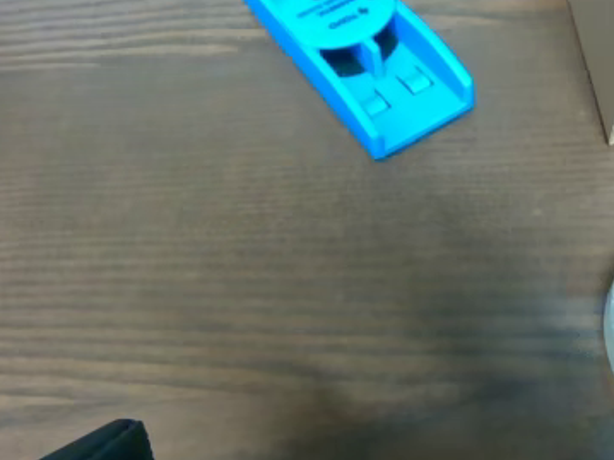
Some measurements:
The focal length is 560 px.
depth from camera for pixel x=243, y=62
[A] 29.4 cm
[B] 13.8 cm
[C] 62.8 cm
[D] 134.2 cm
[A] 29.4 cm
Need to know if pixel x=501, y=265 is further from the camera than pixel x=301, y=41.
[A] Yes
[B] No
[B] No
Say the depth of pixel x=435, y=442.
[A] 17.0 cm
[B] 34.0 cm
[A] 17.0 cm
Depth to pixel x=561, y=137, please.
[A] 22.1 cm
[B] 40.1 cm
[A] 22.1 cm
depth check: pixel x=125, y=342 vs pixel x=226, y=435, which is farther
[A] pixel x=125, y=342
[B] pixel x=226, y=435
[A] pixel x=125, y=342
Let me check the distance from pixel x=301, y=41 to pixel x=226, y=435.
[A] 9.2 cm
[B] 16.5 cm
[B] 16.5 cm
